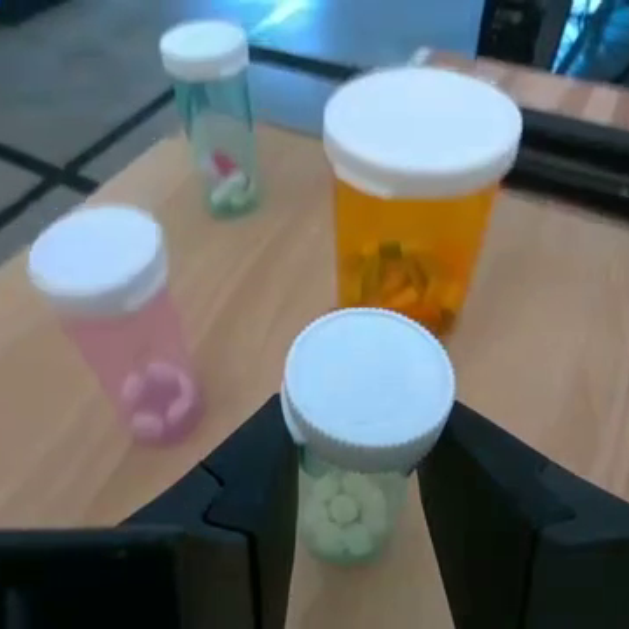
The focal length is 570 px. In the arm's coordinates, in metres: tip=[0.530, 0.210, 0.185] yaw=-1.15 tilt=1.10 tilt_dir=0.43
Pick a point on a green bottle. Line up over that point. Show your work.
Green bottle: at (359, 435)
Where the gripper would land: (353, 418)
Gap right in the picture ≈ -0.001 m
Gap up in the picture ≈ -0.017 m
Picture right, in the arm's axes = (cos(yaw), sin(yaw)) = (cos(-1.15), sin(-1.15)) = (0.408, -0.913)
Picture up, in the arm's axes = (-sin(yaw), cos(yaw)) = (0.913, 0.408)
Move = gap right × picture right + gap up × picture up = -0.001 × (0.408, -0.913) + (-0.017) × (0.913, 0.408) = (-0.016, -0.006) m
Target = tip + move = (0.530, 0.210) + (-0.016, -0.006) = (0.514, 0.204) m
Length of the move = √((-0.016)² + (-0.006)²) = 0.017 m
Lined up to begin with (within 0.02 m)? 0.017 < 0.02, so yes
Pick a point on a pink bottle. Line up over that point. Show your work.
Pink bottle: at (123, 324)
Where the gripper would land: (353, 418)
Gap right in the picture ≈ -0.046 m
Gap up in the picture ≈ 0.017 m
Picture right, in the arm's axes = (cos(yaw), sin(yaw)) = (cos(-1.15), sin(-1.15)) = (0.408, -0.913)
Picture up, in the arm's axes = (-sin(yaw), cos(yaw)) = (0.913, 0.408)
Move = gap right × picture right + gap up × picture up = -0.046 × (0.408, -0.913) + 0.017 × (0.913, 0.408) = (-0.003, 0.049) m
Target = tip + move = (0.530, 0.210) + (-0.003, 0.049) = (0.527, 0.259) m
Length of the move = √((-0.003)² + 0.049²) = 0.049 m
Lined up to begin with (within 0.02 m)? 0.049 ≥ 0.02, so no
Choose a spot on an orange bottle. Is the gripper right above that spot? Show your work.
Orange bottle: at (416, 193)
Where the gripper would land: (353, 418)
Gap right in the picture ≈ 0.016 m
Gap up in the picture ≈ 0.043 m
Picture right, in the arm's axes = (cos(yaw), sin(yaw)) = (cos(-1.15), sin(-1.15)) = (0.408, -0.913)
Picture up, in the arm's axes = (-sin(yaw), cos(yaw)) = (0.913, 0.408)
Move = gap right × picture right + gap up × picture up = 0.016 × (0.408, -0.913) + 0.043 × (0.913, 0.408) = (0.046, 0.003) m
Target = tip + move = (0.530, 0.210) + (0.046, 0.003) = (0.576, 0.213) m
Length of the move = √(0.046² + 0.003²) = 0.046 m
Lined up (within 0.02 m)? 0.046 ≥ 0.02, so no
